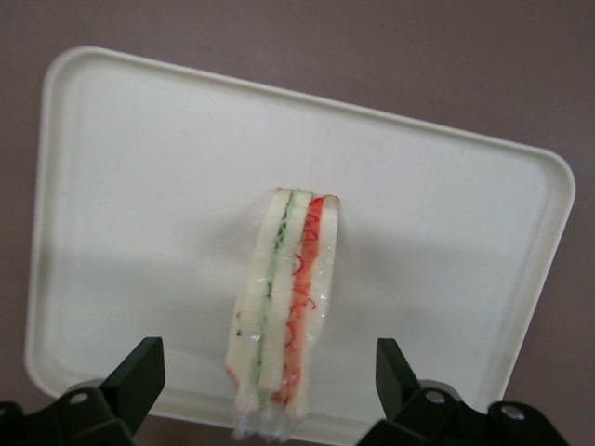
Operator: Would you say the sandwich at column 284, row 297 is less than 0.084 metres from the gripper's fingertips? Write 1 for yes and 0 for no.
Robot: 1
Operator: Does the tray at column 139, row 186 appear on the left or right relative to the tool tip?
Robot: left
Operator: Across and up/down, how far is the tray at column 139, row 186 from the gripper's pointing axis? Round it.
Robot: 10 centimetres left; 7 centimetres up
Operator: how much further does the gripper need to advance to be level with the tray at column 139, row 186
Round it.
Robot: 11 centimetres
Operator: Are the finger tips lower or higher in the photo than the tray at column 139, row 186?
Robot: lower
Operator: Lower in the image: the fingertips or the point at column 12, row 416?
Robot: the point at column 12, row 416
